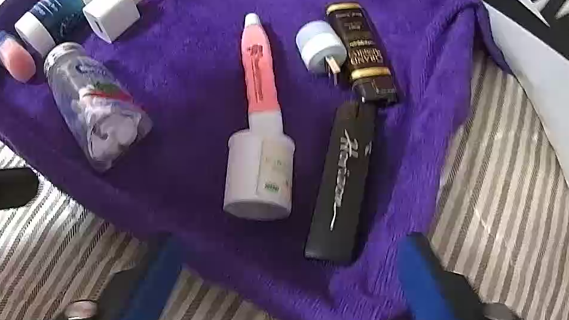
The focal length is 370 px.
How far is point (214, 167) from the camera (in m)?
0.18
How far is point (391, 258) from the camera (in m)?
0.13
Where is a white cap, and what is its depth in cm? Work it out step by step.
Position in the image: (260, 159)
Endpoints: (256, 219), (262, 134)
Apparent span = √((262 − 256)² + (219 − 134)²) = 85 px
Real span ≈ 3.7 cm
Distance = focal length × real span ÷ apparent span = 370 × 3.7 ÷ 85 = 16.1 cm
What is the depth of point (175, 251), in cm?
9.9
